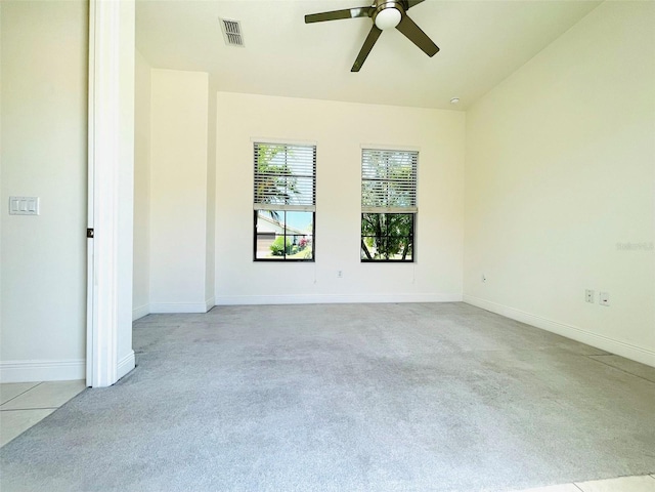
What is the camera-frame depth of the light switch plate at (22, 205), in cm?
167.7
